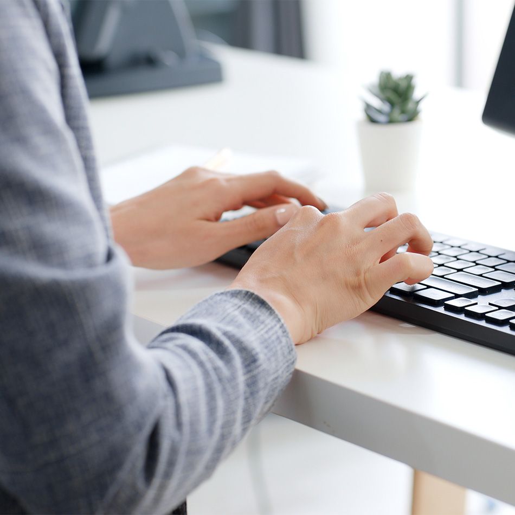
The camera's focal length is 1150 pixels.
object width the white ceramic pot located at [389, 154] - 68 mm
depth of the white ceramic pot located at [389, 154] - 1155 mm
